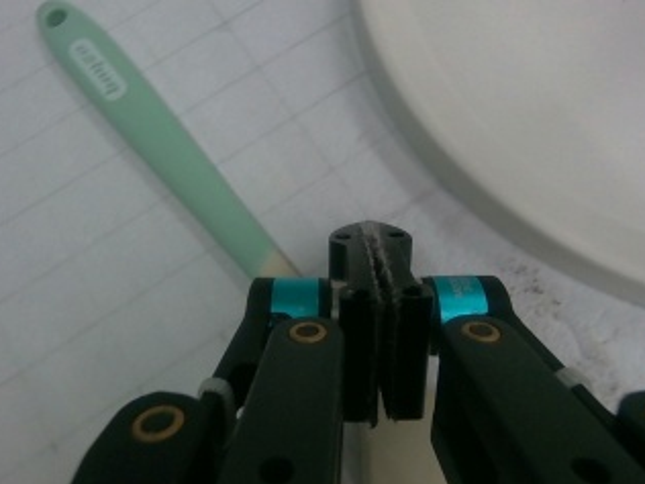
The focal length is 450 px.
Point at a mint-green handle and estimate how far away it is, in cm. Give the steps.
Position in the image: (92, 60)
Edge pixels: (145, 160), (182, 128)
Apparent span = sqrt((182 - 145)**2 + (160 - 128)**2) = 49 px
Actual span ~ 1.4 cm
Depth = focal length * actual span / apparent span = 450 * 1.4 / 49 = 12.9 cm
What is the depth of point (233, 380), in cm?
6.5
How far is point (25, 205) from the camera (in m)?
0.122
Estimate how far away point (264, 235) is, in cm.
11.6
